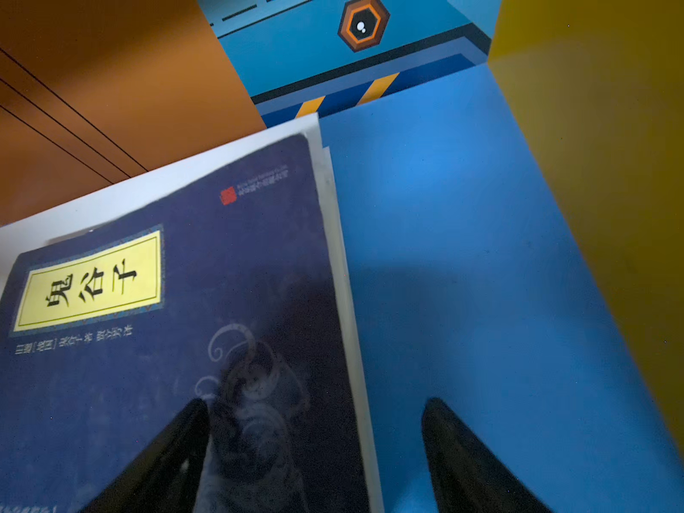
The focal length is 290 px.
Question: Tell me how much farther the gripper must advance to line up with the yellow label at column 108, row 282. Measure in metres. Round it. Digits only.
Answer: 0.05

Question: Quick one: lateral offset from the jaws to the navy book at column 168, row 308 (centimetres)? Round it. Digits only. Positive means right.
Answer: -6

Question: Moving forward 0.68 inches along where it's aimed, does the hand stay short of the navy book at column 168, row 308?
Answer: Yes.

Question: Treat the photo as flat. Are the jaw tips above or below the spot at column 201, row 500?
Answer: Above.

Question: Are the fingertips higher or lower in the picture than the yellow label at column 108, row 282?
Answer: Lower.

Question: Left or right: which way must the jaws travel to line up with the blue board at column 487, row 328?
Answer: right

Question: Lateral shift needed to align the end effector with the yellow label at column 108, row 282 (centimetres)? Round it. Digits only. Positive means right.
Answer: -9

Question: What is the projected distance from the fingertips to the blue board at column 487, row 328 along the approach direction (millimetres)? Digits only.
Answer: 27

